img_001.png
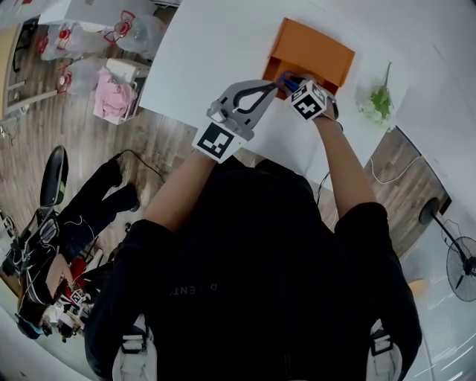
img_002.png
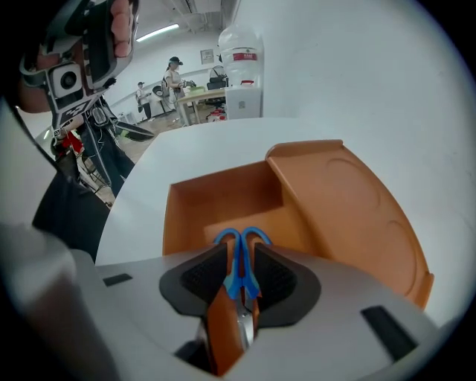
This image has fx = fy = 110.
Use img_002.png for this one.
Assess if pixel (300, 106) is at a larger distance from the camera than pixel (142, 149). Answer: no
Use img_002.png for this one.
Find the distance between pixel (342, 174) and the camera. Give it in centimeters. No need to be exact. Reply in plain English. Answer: The depth is 10 centimetres.
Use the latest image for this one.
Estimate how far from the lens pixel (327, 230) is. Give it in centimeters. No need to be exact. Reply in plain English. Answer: I'd say 7 centimetres.
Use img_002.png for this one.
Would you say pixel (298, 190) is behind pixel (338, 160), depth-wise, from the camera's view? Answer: no
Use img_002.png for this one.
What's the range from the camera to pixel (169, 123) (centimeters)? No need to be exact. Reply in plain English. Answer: It's 270 centimetres away.
